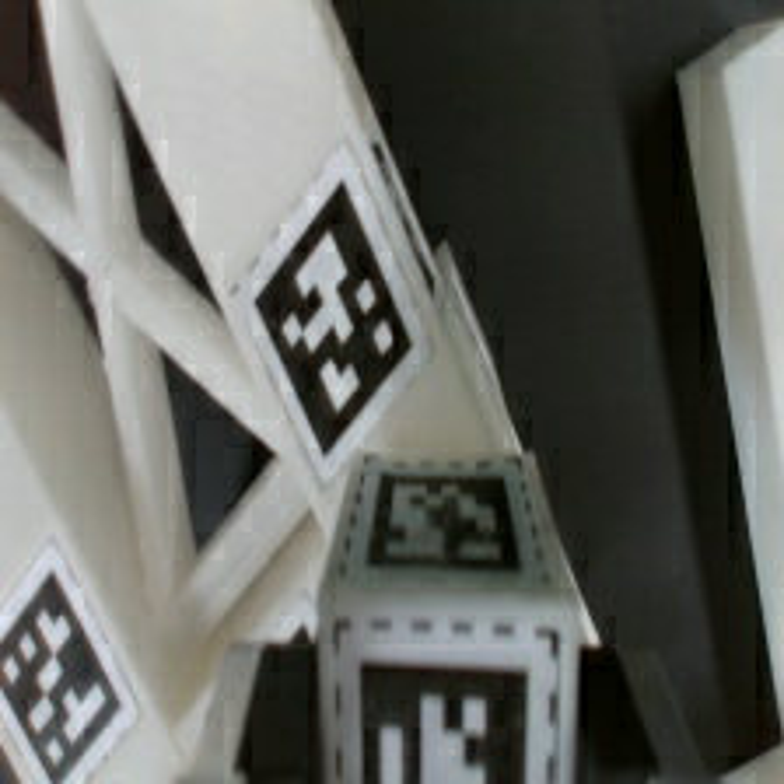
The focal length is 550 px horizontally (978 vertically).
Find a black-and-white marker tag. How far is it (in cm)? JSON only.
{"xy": [327, 306], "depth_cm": 10.0}
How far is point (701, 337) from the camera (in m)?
0.191
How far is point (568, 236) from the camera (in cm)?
18.8
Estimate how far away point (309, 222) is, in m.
0.098
